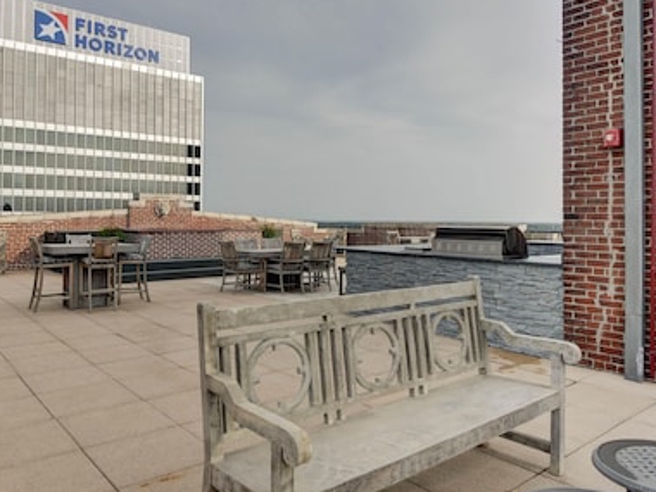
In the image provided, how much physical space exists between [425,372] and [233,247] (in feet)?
26.9

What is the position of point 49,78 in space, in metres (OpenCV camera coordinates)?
(-39.88, -23.95, 72.10)

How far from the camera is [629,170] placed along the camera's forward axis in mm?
5059

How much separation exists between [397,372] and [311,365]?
0.68 meters

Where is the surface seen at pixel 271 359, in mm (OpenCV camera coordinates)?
(-622, 1239, 5742)

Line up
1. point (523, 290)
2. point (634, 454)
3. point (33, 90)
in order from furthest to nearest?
point (33, 90), point (523, 290), point (634, 454)

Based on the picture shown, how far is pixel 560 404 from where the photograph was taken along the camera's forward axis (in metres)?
3.24

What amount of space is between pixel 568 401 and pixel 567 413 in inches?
12.0

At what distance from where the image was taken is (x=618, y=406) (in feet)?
14.5

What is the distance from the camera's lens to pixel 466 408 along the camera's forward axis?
2.97m

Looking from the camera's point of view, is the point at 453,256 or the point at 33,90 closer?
the point at 453,256

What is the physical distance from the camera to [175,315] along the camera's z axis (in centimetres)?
843

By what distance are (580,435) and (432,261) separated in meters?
3.73

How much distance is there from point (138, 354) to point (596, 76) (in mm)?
5791

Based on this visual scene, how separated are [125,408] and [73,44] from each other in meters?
85.9

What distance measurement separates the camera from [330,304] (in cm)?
282

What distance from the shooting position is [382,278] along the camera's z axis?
8047mm

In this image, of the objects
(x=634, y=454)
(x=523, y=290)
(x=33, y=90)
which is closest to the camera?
(x=634, y=454)

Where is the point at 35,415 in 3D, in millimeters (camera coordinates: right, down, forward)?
(-2288, 1314, 4080)

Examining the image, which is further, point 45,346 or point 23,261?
point 23,261

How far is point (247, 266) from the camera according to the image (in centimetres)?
1279

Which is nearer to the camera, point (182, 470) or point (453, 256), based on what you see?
point (182, 470)

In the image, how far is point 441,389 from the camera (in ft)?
10.9
